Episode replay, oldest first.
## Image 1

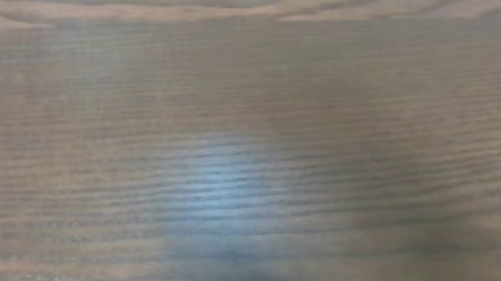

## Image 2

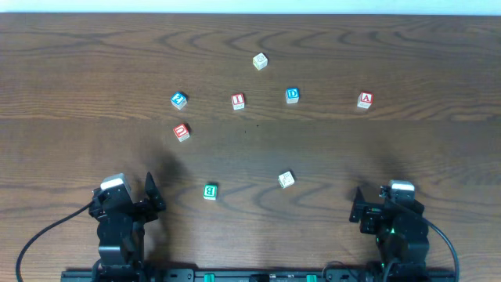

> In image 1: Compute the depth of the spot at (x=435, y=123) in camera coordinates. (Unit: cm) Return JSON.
{"answer_cm": 24.8}
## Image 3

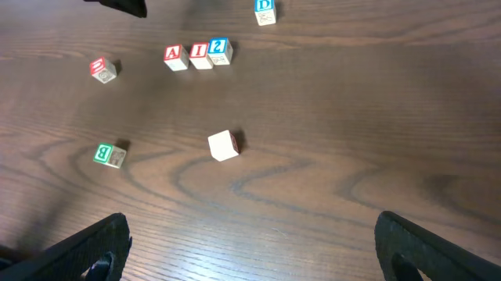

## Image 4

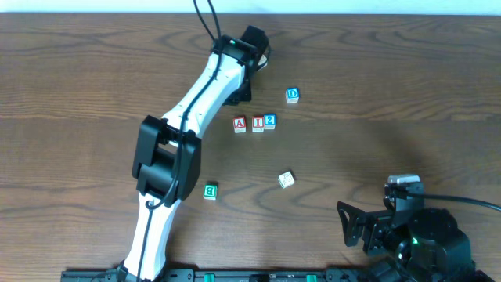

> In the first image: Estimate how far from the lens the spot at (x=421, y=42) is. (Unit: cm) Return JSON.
{"answer_cm": 28.7}
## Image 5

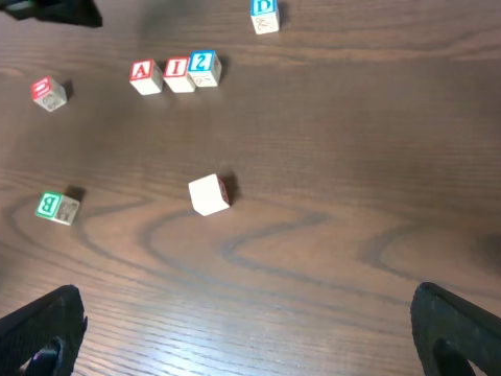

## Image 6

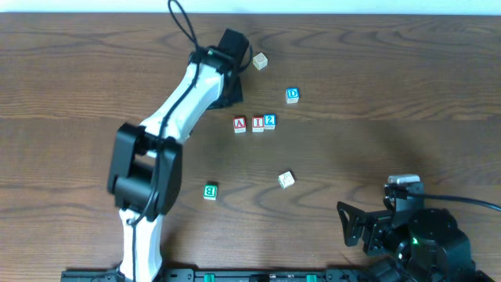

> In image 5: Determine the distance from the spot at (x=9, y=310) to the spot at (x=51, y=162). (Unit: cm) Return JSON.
{"answer_cm": 18.7}
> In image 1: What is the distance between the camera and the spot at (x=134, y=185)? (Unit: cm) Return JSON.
{"answer_cm": 22.3}
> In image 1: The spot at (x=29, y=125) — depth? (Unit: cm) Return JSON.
{"answer_cm": 24.3}
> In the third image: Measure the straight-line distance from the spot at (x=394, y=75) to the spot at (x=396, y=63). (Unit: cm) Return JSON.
{"answer_cm": 1.9}
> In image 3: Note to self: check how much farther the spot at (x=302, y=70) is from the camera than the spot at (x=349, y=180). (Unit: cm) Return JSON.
{"answer_cm": 6.8}
